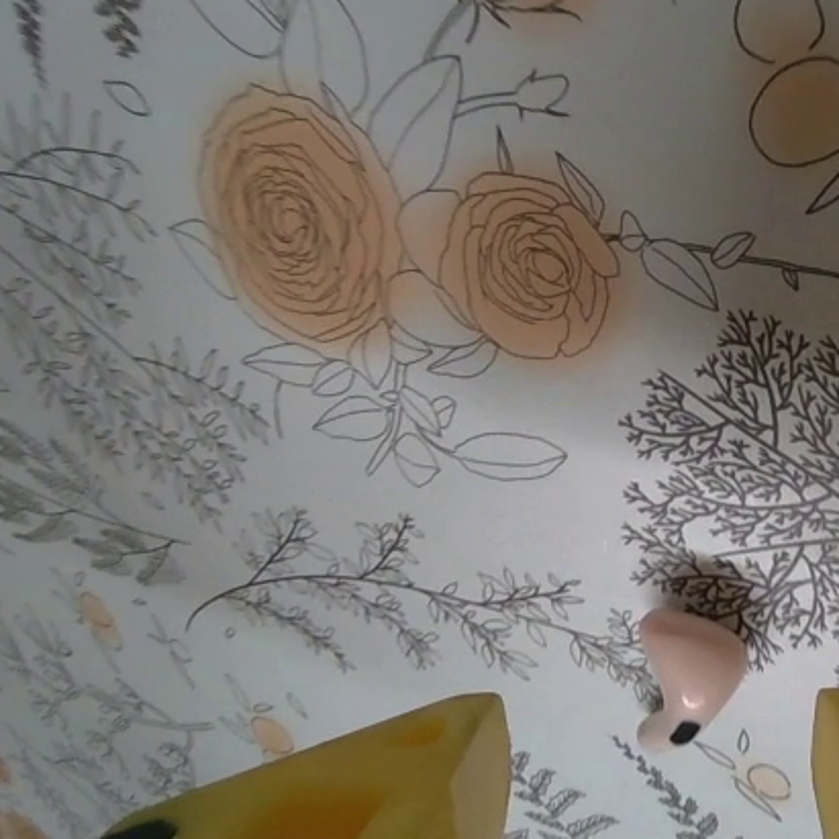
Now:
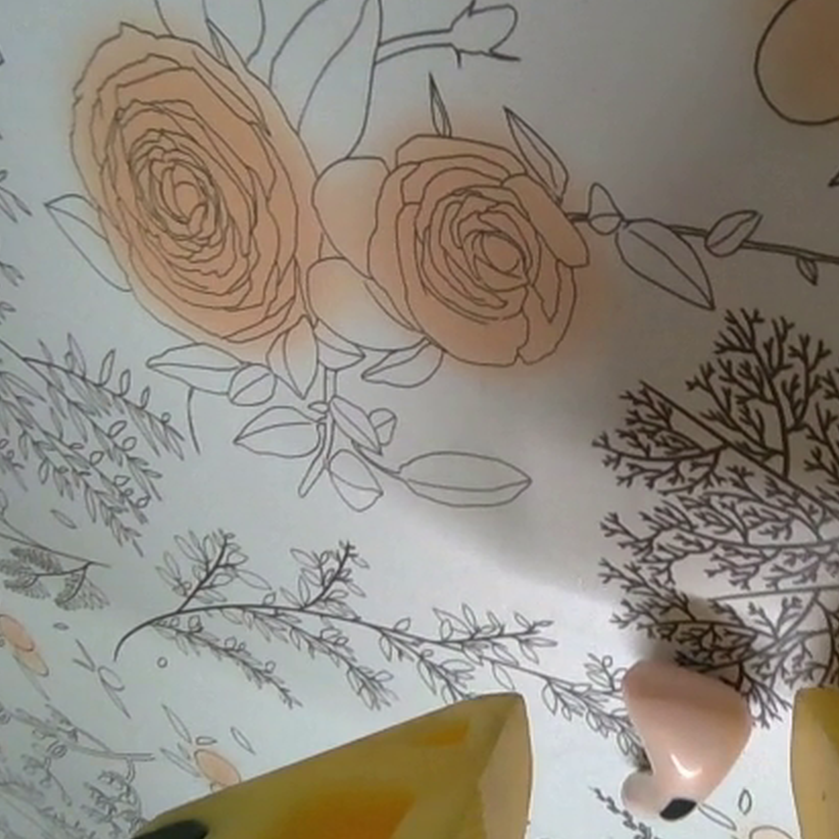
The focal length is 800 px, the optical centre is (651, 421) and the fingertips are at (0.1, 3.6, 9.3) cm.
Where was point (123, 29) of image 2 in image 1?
[251, 89]
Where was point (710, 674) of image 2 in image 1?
[714, 623]
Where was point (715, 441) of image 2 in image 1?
[718, 419]
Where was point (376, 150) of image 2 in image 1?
[451, 184]
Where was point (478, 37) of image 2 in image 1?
[537, 98]
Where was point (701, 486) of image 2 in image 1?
[707, 457]
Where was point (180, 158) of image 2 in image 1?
[289, 190]
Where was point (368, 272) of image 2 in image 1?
[438, 282]
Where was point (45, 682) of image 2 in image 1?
[118, 657]
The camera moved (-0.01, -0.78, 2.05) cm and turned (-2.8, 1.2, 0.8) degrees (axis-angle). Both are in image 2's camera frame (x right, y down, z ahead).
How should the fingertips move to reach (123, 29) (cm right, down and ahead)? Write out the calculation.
In image 1: (251, 89)
Lens distortion: small
Corrected for the turn = (251, 89) rotated by (2.8, -1.2, -0.8) degrees = (216, 44)
Shift in x = 216 - 123 = 93 px
Pixels from centre = 216 - 651 = -435 px
Depth = (focal length · move right - pixels from centre · move ahead) / shift = (800 · (-0.01) - (-435) · 2.05) / 93 = (-8 - (-891.75)) / 93 = 883.75 / 93 = 9.5 cm
Right of the camera = (x - centre x) · depth / focal length = (123 - 651) · 9.5 / 800 = -6.3 cm
Down from the camera = (y - centre y) · depth / focal length = (29 - 421) · 9.5 / 800 = -4.7 cm
Offset = (right, down, depth) - fingertips = (-6.3, -4.7, 9.5) - (0.1, 3.6, 9.3) = (-6.4, -8.3, 0.2) cm
Between the fingers? no
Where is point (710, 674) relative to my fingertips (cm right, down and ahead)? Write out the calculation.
In image 1: (714, 623)
Lens distortion: small
Corrected for the turn = (714, 623) rotated by (2.8, -1.2, -0.8) degrees = (699, 581)
Shift in y = 581 - 674 = -93 px
Pixels from centre = 581 - 421 = 160 px
Depth = (focal length · move down - pixels from centre · move ahead) / shift = (800 · (-0.78) - 160 · 2.05) / (-93) = (-624 - 328) / (-93) = -952 / (-93) = 10.2 cm
Right of the camera = (x - centre x) · depth / focal length = (710 - 651) · 10.2 / 800 = 0.8 cm
Down from the camera = (y - centre y) · depth / focal length = (674 - 421) · 10.2 / 800 = 3.2 cm
Offset = (right, down, depth) - fingertips = (0.8, 3.2, 10.2) - (0.1, 3.6, 9.3) = (0.7, -0.4, 0.9) cm
Between the fingers? maybe
